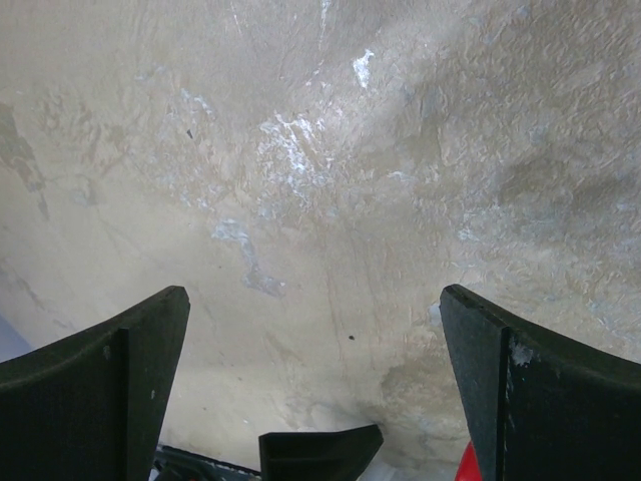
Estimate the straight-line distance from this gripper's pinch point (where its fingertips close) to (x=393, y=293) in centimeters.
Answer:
7.6

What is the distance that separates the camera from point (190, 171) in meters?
0.242

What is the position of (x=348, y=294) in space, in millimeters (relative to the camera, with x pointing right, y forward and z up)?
(15, 233, -29)

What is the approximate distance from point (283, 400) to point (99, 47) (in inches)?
11.02

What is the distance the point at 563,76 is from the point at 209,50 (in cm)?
13.8

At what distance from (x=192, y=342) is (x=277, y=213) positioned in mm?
210

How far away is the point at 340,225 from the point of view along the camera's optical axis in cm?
20.7

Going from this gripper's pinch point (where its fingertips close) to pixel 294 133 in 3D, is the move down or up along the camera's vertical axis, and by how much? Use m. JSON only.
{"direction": "up", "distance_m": 0.064}

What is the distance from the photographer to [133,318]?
0.109 meters

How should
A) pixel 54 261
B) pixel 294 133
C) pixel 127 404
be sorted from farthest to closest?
pixel 54 261
pixel 294 133
pixel 127 404

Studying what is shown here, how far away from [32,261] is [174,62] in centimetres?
40.4

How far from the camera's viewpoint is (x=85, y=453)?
3.25 inches

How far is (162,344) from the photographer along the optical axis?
123 mm

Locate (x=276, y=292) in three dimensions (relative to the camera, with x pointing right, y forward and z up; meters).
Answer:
(-0.027, 0.267, -0.032)

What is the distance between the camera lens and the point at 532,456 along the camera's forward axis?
3.43 inches

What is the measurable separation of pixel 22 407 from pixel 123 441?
0.040 meters

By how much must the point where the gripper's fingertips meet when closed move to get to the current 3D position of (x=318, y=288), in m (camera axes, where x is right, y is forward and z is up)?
(0.002, 0.093, -0.009)

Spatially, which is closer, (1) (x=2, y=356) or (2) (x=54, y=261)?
(2) (x=54, y=261)

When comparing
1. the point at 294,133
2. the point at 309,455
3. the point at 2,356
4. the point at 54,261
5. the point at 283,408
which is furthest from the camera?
the point at 2,356

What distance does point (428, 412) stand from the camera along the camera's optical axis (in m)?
0.258

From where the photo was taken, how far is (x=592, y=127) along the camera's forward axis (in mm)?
129

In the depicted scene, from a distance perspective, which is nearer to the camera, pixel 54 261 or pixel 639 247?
pixel 639 247

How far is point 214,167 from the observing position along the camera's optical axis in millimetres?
229

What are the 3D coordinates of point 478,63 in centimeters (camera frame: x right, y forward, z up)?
(4.9, 13.5, 5.5)

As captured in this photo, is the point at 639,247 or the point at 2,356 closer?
the point at 639,247

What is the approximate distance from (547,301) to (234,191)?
158mm

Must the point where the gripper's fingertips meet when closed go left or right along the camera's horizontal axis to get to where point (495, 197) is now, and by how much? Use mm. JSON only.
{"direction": "right", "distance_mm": 66}
